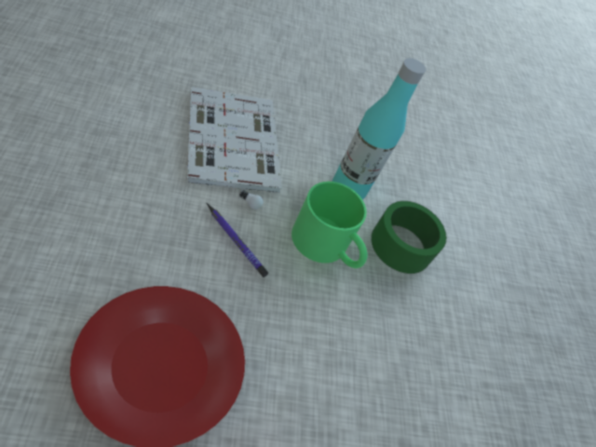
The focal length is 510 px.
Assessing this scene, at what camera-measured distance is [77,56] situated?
0.820 metres

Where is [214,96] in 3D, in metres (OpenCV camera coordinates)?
(-0.136, -0.208, 0.837)

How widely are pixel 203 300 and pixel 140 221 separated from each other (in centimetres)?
14.7

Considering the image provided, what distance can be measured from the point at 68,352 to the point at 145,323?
83 mm

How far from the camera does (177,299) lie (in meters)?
0.593

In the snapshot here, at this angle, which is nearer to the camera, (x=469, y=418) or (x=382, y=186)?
(x=469, y=418)

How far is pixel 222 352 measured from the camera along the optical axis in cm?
57.3

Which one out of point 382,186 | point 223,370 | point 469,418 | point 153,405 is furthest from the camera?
point 382,186

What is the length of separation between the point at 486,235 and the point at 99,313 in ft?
1.958

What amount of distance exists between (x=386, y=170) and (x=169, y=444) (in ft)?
1.801

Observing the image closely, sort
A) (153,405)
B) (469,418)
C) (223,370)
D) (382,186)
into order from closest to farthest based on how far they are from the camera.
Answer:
1. (153,405)
2. (223,370)
3. (469,418)
4. (382,186)

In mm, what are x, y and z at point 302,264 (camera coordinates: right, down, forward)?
(6, 56, 692)

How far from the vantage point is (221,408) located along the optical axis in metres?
0.529

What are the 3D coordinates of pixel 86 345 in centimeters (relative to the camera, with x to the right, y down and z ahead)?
(-21.9, 12.7, 53.1)

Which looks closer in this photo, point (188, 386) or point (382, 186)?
point (188, 386)

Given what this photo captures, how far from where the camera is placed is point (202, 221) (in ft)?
2.265

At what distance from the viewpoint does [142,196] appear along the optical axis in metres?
0.688

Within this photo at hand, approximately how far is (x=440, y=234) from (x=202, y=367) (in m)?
0.380

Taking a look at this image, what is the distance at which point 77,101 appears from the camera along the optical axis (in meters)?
0.760

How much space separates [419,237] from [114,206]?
44.2 centimetres

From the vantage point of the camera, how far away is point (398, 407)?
60.5 cm

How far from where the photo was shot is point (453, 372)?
65.5 cm
